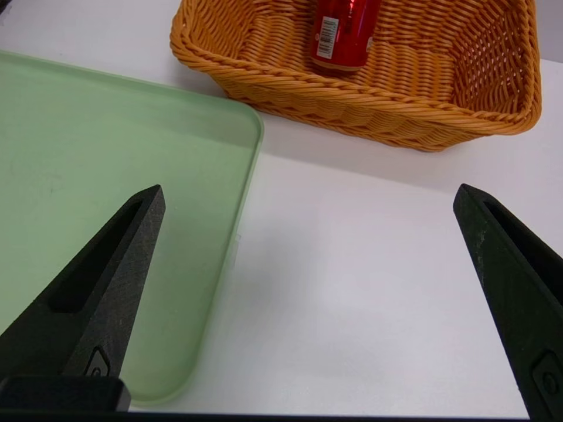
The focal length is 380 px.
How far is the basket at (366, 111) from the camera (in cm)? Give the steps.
Actual size ≈ 26.3 cm
Edges: (209, 76), (540, 76)
Apparent size = 540 − 209 = 331 px
Distance = focal length × actual size ÷ apparent size = 380 × 26.3 ÷ 331 = 30.2 cm
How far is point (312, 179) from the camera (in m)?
0.35
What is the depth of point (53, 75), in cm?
38.0
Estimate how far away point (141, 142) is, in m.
0.35
